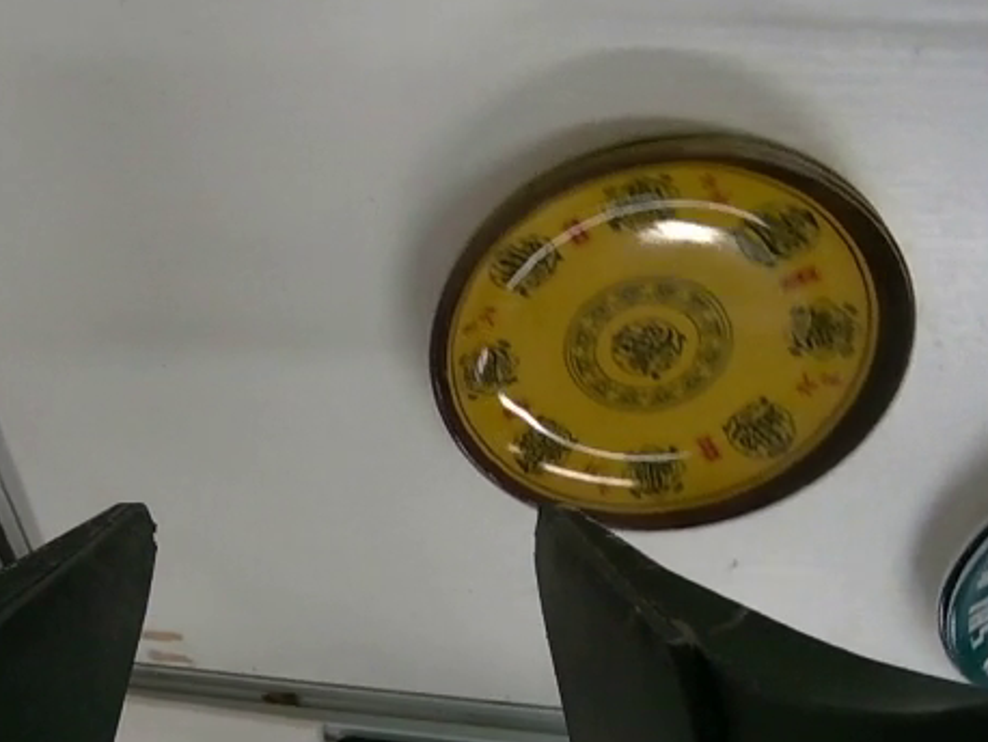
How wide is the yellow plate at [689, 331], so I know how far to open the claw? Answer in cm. 14.8 cm
